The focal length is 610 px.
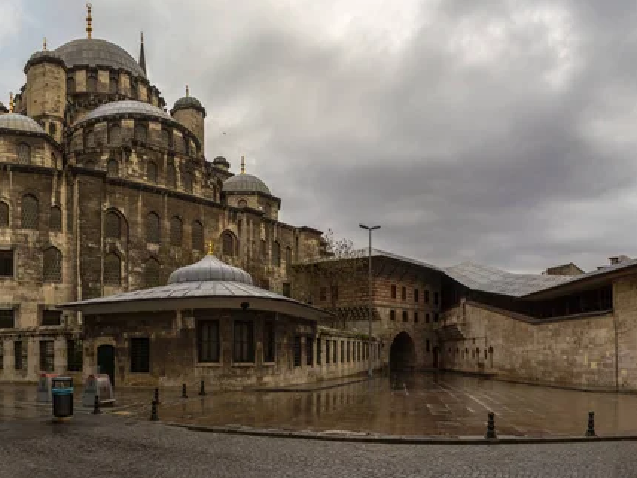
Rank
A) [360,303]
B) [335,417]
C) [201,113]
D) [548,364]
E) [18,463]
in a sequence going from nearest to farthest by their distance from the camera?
[18,463], [335,417], [548,364], [360,303], [201,113]

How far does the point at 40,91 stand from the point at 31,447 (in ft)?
146

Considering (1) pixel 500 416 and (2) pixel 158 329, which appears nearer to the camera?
(1) pixel 500 416

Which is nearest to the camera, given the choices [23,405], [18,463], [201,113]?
[18,463]

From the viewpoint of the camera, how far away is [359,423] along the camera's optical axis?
14.8 meters

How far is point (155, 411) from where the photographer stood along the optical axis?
15.3 m

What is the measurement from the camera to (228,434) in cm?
1340

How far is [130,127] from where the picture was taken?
48126mm

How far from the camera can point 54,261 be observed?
39542 mm

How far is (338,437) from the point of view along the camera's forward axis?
12617mm

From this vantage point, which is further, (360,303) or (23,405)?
(360,303)

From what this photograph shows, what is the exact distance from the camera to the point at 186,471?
9528mm

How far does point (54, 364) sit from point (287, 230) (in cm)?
3184

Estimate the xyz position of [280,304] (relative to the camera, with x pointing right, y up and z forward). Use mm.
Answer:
(-1621, -2782, 26083)

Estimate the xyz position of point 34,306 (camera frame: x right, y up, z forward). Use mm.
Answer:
(-17862, -4221, 38248)

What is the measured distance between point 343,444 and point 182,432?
3743mm

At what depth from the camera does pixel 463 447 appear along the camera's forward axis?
11844mm

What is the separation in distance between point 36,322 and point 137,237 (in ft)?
29.4

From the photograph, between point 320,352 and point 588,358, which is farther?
point 320,352

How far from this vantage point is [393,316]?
52659mm

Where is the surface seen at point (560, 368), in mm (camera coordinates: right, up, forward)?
(11535, -6181, 29719)

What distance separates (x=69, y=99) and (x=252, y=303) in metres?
39.3

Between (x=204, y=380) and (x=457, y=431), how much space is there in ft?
44.6
